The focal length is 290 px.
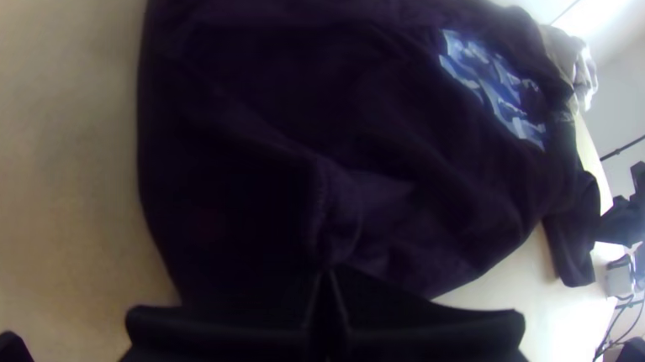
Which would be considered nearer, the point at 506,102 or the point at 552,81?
the point at 506,102

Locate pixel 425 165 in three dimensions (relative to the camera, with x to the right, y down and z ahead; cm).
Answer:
(6.3, -1.0, 17.0)

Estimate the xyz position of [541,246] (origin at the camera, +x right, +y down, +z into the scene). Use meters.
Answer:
(0.233, 0.068, 0.239)

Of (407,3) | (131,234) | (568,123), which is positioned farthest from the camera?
(568,123)

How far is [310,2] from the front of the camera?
0.19 metres

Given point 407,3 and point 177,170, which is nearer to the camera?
point 177,170

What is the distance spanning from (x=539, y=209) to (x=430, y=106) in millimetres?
139

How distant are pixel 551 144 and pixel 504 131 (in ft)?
0.43

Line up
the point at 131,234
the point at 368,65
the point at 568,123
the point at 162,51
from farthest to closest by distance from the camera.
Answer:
the point at 568,123 → the point at 368,65 → the point at 162,51 → the point at 131,234

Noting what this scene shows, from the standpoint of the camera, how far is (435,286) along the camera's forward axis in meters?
0.16

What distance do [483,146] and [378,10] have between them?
0.496 feet

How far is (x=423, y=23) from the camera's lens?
0.888ft

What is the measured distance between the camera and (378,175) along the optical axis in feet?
0.54

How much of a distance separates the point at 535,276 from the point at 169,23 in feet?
1.23

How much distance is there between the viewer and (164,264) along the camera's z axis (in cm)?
11.9

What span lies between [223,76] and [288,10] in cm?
7.1

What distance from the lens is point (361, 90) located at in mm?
184

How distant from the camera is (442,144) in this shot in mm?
199

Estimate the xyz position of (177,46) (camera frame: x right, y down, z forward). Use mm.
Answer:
(-88, -82, 146)

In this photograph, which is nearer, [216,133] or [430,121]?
[216,133]

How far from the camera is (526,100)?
0.32 metres

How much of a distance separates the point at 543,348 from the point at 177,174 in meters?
0.35

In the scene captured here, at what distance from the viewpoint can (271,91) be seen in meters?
0.17
